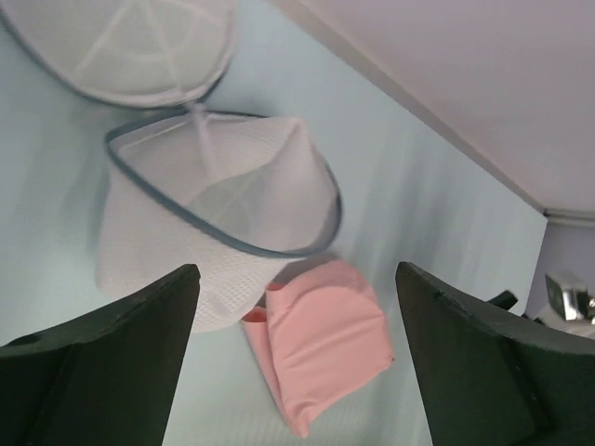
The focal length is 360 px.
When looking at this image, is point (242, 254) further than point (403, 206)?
No

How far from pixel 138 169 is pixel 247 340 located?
0.634 ft

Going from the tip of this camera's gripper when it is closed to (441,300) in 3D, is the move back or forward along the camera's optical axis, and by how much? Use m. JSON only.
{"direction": "back", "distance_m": 0.047}

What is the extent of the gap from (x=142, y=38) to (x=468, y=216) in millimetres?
513

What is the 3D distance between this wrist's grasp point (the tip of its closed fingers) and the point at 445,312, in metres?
0.067

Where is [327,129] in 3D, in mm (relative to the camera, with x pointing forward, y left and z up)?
(376, -32, 97)

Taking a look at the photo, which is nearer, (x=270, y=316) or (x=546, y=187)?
(x=270, y=316)

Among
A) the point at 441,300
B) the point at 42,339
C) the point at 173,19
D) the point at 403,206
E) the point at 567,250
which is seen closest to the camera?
the point at 42,339

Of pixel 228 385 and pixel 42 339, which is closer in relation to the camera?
pixel 42 339

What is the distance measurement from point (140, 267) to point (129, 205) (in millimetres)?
40

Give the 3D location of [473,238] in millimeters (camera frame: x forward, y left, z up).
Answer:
(597, -295, -25)

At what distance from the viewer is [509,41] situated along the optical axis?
301mm

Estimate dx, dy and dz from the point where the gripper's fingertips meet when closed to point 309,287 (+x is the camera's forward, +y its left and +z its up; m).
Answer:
(0.212, -0.014, -0.046)

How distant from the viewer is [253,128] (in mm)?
293

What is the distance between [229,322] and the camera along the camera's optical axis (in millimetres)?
289

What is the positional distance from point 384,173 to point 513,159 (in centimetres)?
23.4

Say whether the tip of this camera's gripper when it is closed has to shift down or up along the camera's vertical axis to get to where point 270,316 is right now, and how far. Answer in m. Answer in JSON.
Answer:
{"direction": "down", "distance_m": 0.071}

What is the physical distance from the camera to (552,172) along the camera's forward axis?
53.2cm

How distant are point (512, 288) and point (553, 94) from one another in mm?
491

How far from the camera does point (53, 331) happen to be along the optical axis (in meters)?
0.081

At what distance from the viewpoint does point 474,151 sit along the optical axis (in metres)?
0.540

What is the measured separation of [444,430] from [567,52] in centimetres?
33.4

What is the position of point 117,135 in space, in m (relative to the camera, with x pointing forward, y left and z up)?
(0.249, 0.123, 0.060)

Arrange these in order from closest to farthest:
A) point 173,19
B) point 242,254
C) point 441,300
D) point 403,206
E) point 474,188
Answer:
point 441,300 → point 242,254 → point 173,19 → point 403,206 → point 474,188

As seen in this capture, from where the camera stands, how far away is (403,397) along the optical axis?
1.757 feet

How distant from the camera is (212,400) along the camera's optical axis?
339mm

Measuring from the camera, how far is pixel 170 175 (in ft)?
0.898
